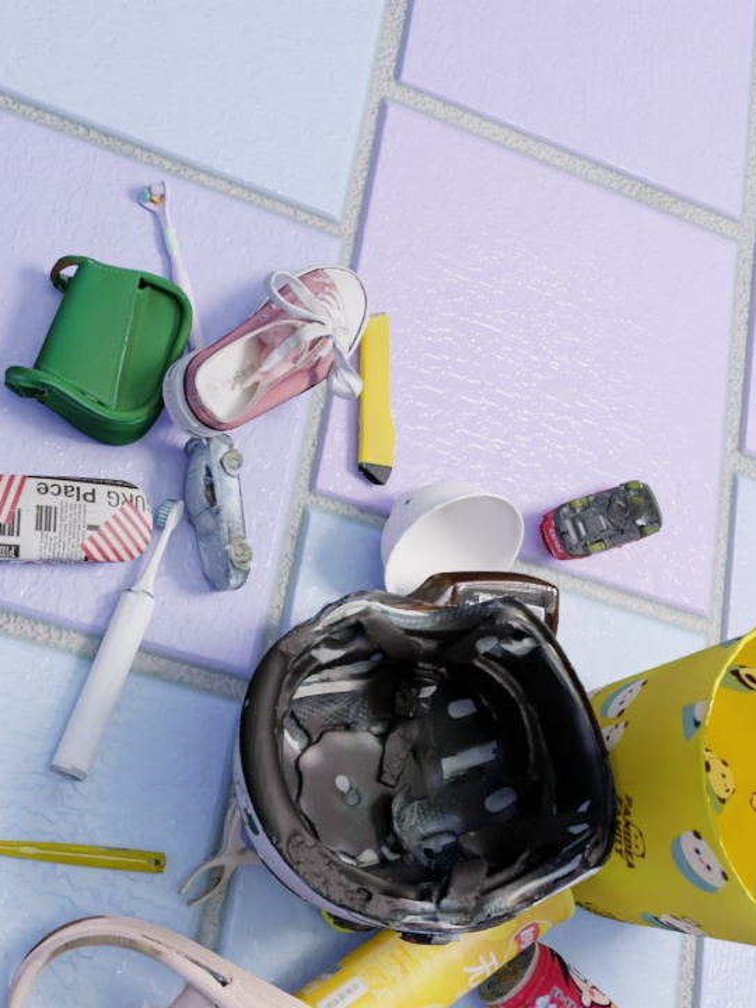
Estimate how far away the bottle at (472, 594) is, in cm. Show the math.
Edge pixels: (404, 596), (556, 633)
True span across the view ≈ 11.9 cm
Span in pixels = sqrt((556 - 404)^2 + (633 - 596)^2) = 156 px
Focal length ≈ 1280 px
Distance = focal length * true span / span in pixels = 1280 * 11.9 / 156 = 97.6 cm
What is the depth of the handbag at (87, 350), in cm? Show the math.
Edge pixels: (147, 272), (77, 430)
True span across the view ≈ 13.0 cm
Span in pixels = sqrt((147 - 77)^2 + (430 - 272)^2) = 173 px
Distance = focal length * true span / span in pixels = 1280 * 13.0 / 173 = 96.2 cm
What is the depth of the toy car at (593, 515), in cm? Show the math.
Edge pixels: (541, 540), (658, 503)
True span across the view ≈ 10.3 cm
Span in pixels = sqrt((658 - 541)^2 + (540 - 503)^2) = 123 px
Distance = focal length * true span / span in pixels = 1280 * 10.3 / 123 = 107.2 cm
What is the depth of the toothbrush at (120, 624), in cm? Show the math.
Edge pixels: (180, 501), (66, 775)
True span across the view ≈ 21.4 cm
Span in pixels = sqrt((180 - 66)^2 + (775 - 501)^2) = 297 px
Distance = focal length * true span / span in pixels = 1280 * 21.4 / 297 = 92.2 cm
